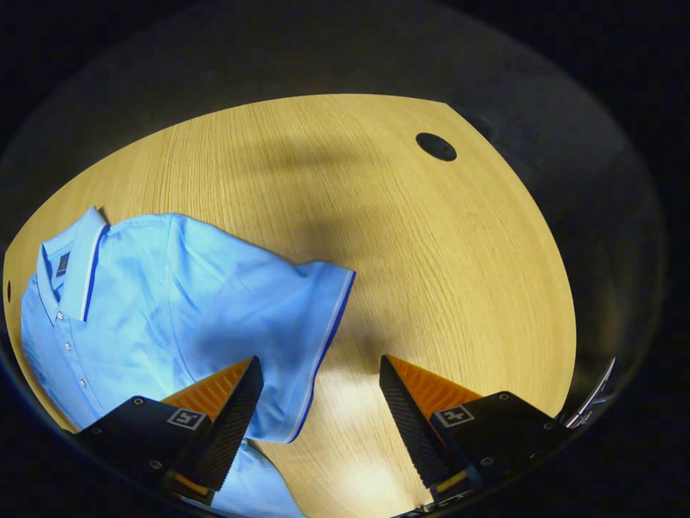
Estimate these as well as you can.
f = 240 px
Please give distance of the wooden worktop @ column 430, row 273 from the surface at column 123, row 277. about 24.9 centimetres
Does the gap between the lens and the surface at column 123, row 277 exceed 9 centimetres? yep
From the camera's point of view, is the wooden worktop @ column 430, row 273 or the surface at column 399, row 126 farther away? the surface at column 399, row 126
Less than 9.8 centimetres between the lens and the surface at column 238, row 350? nope
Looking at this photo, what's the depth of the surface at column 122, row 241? about 12.8 centimetres
